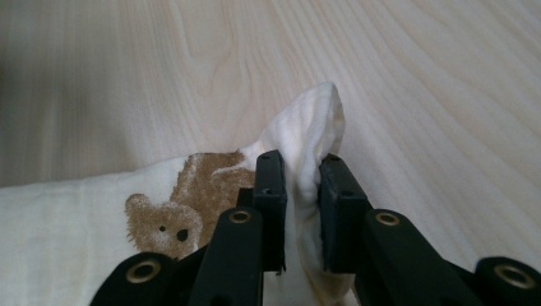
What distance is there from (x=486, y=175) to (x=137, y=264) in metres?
0.143

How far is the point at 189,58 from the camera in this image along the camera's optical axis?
0.170 metres

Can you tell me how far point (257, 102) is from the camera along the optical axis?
15.2cm

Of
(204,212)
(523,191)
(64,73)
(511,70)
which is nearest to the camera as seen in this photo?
(204,212)

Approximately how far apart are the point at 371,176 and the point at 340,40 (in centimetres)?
8.5

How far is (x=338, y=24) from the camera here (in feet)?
0.550

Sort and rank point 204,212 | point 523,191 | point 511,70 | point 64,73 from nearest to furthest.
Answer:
point 204,212 → point 523,191 → point 511,70 → point 64,73

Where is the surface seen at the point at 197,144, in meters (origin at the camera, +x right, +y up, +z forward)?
(-0.038, 0.004, 0.146)

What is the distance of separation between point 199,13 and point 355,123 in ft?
0.418

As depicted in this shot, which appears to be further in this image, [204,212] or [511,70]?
[511,70]

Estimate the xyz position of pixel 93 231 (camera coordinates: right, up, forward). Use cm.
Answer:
(-6.6, -3.0, 10.4)

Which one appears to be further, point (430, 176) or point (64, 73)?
point (64, 73)

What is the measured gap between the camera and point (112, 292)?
49 mm

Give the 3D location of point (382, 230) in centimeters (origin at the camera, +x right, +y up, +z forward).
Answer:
(2.6, -1.8, 6.4)

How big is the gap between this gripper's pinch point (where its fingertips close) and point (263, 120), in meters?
0.044

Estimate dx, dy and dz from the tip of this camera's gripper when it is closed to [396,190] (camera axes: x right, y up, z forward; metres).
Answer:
(0.049, -0.011, 0.014)

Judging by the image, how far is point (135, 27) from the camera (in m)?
0.187

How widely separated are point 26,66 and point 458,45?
0.885 feet

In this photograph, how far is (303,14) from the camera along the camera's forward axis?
0.174m

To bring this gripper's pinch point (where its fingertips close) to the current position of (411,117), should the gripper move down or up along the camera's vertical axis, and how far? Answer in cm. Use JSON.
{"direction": "up", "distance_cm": 2.4}

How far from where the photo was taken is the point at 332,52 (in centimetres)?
16.0

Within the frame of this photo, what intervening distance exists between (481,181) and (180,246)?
0.130 meters

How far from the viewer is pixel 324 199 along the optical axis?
3.24 inches

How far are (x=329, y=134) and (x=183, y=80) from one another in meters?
0.105

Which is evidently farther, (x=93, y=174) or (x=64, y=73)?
(x=64, y=73)

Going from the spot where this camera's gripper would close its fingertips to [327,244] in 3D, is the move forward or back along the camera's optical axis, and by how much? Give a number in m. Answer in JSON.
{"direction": "back", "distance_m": 0.032}

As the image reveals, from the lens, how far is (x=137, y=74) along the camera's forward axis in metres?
0.170
